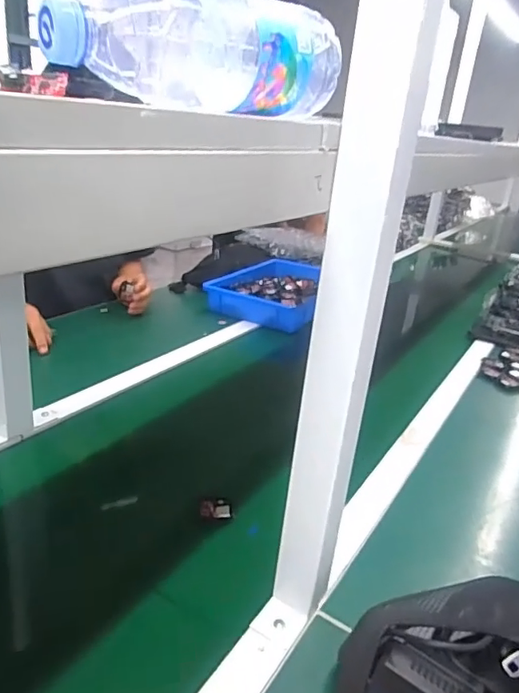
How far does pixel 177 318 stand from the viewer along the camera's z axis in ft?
4.257

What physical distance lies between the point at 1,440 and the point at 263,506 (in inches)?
13.98

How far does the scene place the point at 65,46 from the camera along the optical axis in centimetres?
27.1

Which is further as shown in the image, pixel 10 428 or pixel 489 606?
pixel 10 428

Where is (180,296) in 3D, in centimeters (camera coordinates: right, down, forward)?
(-20.1, -12.7, 136.6)

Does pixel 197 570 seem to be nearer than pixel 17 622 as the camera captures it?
Yes

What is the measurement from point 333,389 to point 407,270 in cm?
209.6

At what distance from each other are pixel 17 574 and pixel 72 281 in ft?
2.015

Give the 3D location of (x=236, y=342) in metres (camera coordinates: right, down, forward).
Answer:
(-0.046, -0.007, 1.068)

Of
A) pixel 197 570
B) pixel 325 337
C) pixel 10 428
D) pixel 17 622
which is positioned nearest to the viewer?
pixel 325 337

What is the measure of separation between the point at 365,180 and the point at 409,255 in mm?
2155

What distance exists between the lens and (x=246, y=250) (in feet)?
4.786

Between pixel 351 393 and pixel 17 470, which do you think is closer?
pixel 351 393

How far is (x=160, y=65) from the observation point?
343 millimetres

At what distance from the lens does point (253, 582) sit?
52.7cm

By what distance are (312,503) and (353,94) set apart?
12.35 inches

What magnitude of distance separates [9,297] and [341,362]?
438mm

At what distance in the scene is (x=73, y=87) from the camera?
0.303 m

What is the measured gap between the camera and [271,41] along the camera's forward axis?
0.323m

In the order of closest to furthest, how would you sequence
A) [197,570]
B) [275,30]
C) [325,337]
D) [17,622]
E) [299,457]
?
[275,30], [325,337], [299,457], [197,570], [17,622]

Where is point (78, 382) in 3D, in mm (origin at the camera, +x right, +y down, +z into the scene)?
(-385, 76, 1141)

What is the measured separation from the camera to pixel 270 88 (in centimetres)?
34.2

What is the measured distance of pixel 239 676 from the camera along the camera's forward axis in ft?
1.447
